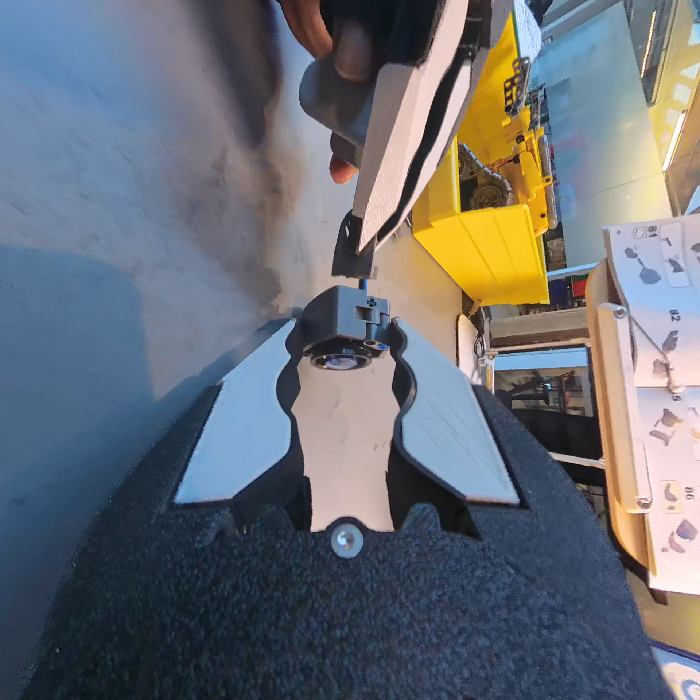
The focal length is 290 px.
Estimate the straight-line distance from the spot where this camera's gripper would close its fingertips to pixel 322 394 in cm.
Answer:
4.7

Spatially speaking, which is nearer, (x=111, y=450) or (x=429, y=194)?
(x=111, y=450)

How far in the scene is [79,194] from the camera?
3.56 inches

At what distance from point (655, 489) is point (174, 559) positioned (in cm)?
42.0

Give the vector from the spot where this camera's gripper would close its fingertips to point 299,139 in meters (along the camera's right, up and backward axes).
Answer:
(-0.030, 0.111, -0.022)

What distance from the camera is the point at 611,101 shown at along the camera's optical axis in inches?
146.31

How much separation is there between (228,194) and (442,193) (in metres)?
0.205

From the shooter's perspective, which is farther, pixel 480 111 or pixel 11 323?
pixel 480 111

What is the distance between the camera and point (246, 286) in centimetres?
13.6

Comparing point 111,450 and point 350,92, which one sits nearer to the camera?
point 111,450

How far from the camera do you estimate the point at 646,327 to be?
30.0cm

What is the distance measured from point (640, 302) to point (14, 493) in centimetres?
46.2

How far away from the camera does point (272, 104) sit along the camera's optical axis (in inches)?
6.30

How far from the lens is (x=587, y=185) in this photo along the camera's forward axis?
3.700m

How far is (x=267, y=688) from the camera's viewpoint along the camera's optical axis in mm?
37

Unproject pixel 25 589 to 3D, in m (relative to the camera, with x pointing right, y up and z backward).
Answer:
(-0.082, -0.061, -0.074)

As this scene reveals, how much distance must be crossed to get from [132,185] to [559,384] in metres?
4.020

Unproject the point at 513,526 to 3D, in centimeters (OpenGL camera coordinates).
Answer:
(3.2, -3.4, -5.7)

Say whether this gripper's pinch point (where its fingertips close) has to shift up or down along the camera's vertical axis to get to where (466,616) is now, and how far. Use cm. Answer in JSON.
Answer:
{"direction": "down", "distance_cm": 5.3}

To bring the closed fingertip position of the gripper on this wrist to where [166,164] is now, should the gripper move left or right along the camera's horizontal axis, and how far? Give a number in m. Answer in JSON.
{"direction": "left", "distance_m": 0.070}

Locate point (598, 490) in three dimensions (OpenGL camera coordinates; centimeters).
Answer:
(148.8, -84.2, -175.9)

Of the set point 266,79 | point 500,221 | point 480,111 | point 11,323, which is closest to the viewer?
point 11,323

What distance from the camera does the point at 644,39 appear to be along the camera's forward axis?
3690mm

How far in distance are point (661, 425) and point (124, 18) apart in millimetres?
476

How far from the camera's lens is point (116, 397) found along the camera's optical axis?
0.306ft

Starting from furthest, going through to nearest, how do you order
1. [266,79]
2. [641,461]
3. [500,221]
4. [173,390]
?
[641,461]
[500,221]
[266,79]
[173,390]
